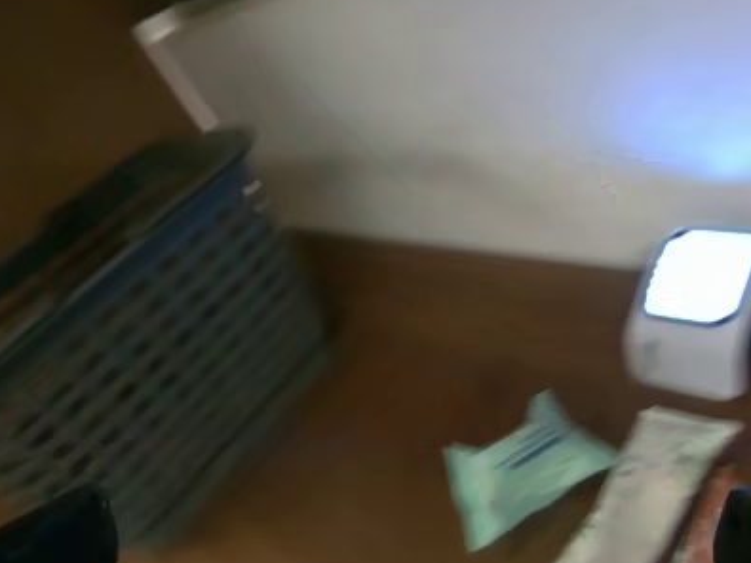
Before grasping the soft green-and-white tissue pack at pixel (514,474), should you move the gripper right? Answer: Yep.
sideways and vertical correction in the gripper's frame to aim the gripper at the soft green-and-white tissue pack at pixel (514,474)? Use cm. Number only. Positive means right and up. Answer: 7.7, -25.6
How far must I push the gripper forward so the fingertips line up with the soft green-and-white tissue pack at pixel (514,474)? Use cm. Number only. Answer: 30.6
